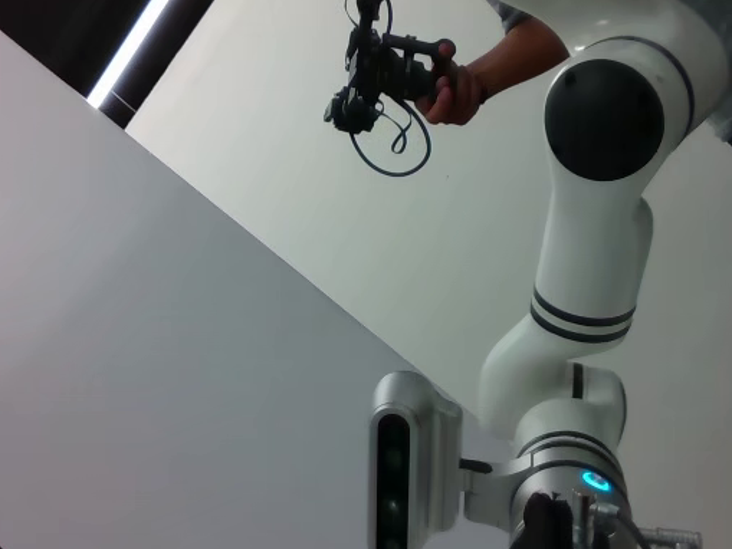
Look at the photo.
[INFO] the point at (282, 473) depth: 834 millimetres.
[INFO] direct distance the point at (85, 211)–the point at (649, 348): 1972 millimetres.
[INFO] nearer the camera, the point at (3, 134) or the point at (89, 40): The point at (3, 134).
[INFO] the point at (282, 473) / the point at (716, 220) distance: 2059 millimetres.
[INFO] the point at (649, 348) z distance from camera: 2530 millimetres.
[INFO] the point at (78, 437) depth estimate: 871 millimetres.
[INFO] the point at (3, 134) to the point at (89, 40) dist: 3306 millimetres.
